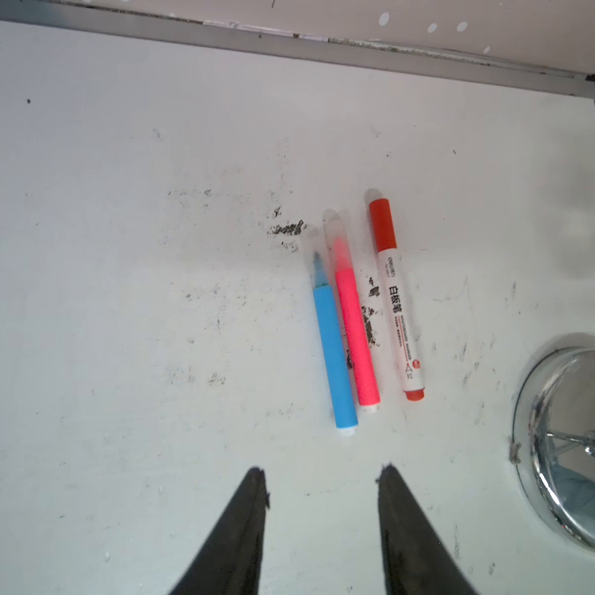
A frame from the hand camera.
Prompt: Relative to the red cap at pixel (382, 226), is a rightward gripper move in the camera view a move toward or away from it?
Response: Toward.

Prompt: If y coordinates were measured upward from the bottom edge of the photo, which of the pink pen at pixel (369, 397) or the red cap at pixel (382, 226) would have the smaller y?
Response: The pink pen.

